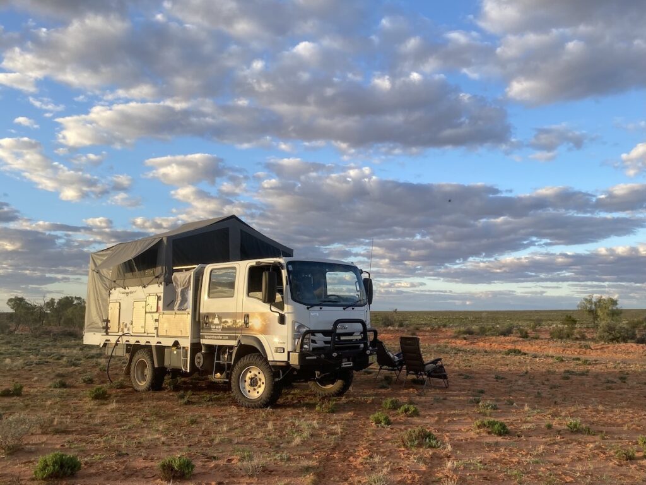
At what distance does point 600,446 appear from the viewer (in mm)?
7625

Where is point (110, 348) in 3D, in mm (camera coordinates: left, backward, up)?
(5280, -13195, -2620)

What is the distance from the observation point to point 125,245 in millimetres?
12750

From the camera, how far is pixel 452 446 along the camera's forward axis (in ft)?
25.0

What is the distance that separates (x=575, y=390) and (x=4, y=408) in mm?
13126

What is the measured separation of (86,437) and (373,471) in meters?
4.55

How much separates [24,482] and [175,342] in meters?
5.38

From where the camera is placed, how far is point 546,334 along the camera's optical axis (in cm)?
4197

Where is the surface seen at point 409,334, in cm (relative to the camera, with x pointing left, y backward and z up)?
(-677, -4181, -721)

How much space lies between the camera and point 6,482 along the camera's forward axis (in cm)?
588

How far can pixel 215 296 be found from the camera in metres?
10.7

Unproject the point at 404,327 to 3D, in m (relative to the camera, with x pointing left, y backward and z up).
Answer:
(-7.62, -50.00, -7.97)

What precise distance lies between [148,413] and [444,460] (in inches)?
229

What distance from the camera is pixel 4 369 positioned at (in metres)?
18.0

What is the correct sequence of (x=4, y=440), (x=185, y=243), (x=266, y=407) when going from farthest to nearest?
(x=185, y=243)
(x=266, y=407)
(x=4, y=440)

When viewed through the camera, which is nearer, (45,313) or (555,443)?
(555,443)

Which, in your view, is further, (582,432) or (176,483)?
(582,432)

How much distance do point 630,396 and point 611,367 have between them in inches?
288

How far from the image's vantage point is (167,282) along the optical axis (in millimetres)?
11578

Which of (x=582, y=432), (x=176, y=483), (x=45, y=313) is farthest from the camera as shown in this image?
(x=45, y=313)

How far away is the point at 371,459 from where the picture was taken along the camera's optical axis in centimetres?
690

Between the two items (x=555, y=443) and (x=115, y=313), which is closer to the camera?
(x=555, y=443)

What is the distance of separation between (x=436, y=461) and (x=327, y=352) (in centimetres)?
320
